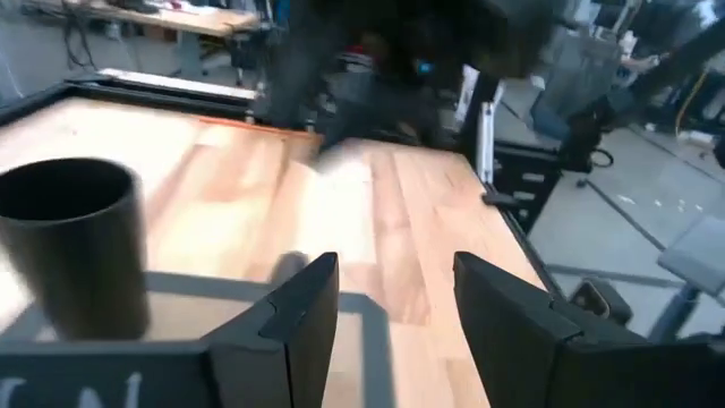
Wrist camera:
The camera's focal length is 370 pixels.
How far away from the fingertips is the cup at pixel (74, 245)?
Answer:
199 mm
